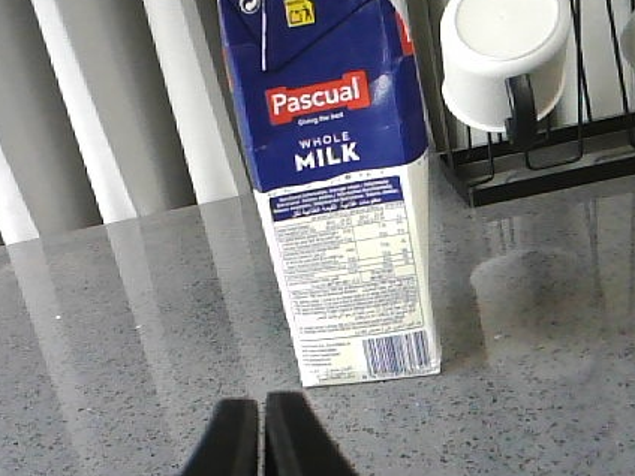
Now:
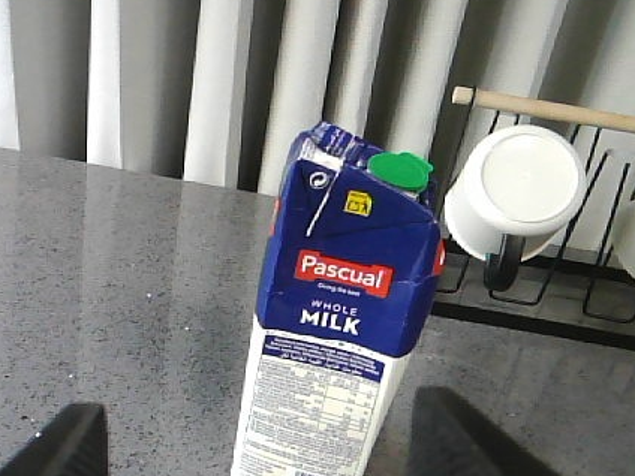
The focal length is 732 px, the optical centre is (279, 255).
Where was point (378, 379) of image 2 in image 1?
[400, 197]
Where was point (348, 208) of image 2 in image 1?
[291, 22]
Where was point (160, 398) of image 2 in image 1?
[216, 352]
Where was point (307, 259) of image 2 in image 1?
[276, 99]
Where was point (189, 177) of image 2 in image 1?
[203, 199]
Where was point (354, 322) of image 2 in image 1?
[350, 147]
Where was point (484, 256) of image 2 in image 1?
[502, 126]
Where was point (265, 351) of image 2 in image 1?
[276, 216]
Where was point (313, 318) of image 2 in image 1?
[308, 160]
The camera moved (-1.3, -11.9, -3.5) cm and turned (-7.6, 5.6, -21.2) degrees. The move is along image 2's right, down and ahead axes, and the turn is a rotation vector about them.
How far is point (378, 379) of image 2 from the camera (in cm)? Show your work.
Same point in image 1: (400, 197)
Lens distortion: small
Corrected for the turn = (400, 197) rotated by (7.6, -5.6, 21.2) degrees = (361, 136)
Disparity in y = 136 - 379 = -243 px
Pixels from centre = 136 - 255 = -119 px
Depth = (focal length × move down - pixels from centre × move ahead) / disparity = (732 × (-11.9) - (-119) × (-3.5)) / (-243) = (-8710.8 - 416.5) / (-243) = -9127.3 / (-243) = 37.6 cm
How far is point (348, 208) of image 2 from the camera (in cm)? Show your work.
Same point in image 1: (291, 22)
Lens distortion: small
Corrected for the turn = (291, 22) rotated by (7.6, -5.6, 21.2) degrees = (326, -79)
Disparity in y = -79 - 208 = -287 px
Pixels from centre = -79 - 255 = -334 px
Depth = (focal length × move down - pixels from centre × move ahead) / disparity = (732 × (-11.9) - (-334) × (-3.5)) / (-287) = (-8710.8 - 1169) / (-287) = -9879.8 / (-287) = 34.4 cm
